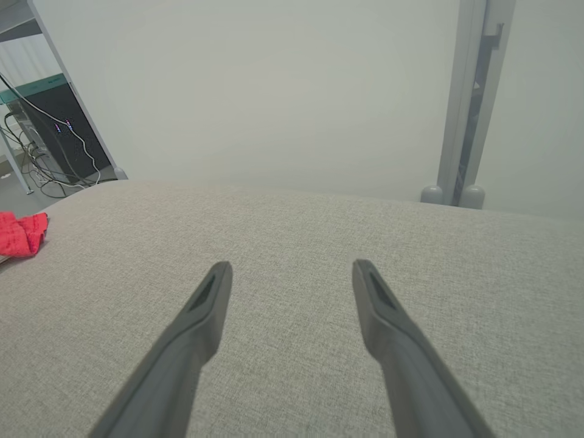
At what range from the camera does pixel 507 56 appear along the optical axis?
17.94 inches

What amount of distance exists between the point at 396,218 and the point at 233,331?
0.659 ft

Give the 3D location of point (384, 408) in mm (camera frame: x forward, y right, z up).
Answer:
(153, 50, -102)

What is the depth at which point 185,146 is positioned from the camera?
32.77 inches

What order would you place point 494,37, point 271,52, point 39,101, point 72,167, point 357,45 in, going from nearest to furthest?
point 494,37 < point 357,45 < point 271,52 < point 39,101 < point 72,167

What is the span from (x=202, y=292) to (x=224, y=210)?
30.2cm

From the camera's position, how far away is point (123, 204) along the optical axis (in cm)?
44.8

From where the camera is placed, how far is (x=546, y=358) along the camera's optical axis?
164 mm

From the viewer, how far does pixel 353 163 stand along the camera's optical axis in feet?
2.126

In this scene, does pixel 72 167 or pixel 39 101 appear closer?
pixel 39 101

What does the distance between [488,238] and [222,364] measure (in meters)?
0.247

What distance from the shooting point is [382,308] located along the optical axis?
0.083 metres

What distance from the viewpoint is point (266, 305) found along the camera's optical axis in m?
0.227

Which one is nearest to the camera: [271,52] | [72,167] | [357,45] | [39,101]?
[357,45]

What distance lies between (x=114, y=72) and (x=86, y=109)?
0.704ft

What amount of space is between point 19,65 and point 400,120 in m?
3.056

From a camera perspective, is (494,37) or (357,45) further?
(357,45)

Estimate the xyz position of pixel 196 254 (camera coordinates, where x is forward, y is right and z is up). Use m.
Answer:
(0.299, -0.096, -0.036)

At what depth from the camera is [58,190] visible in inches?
66.93

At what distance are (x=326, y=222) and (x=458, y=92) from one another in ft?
1.194

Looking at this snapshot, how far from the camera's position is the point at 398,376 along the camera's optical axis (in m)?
0.068

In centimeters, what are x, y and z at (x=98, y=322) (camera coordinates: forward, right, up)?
(23.9, -16.0, -8.6)
